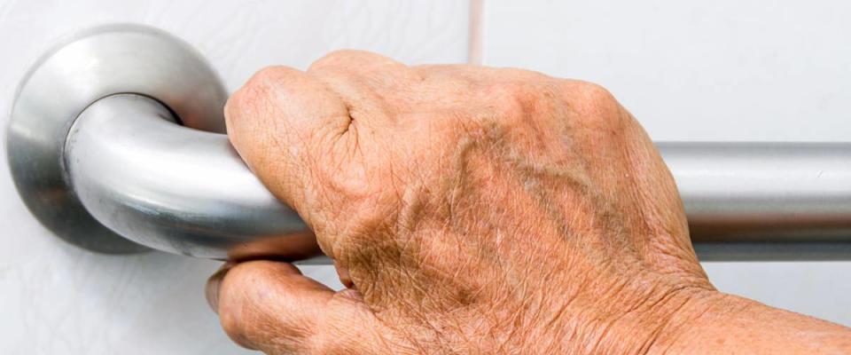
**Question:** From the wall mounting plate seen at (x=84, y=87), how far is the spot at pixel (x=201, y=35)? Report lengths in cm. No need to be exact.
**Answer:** Roughly 5 cm

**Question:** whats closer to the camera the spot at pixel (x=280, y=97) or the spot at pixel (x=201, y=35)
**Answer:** The spot at pixel (x=280, y=97)

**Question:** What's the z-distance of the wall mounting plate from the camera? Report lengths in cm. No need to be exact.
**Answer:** Roughly 43 cm

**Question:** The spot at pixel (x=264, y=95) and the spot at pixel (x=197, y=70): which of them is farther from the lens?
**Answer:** The spot at pixel (x=197, y=70)

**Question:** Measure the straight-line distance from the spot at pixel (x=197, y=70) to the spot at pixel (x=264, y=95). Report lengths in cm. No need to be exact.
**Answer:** Roughly 7 cm

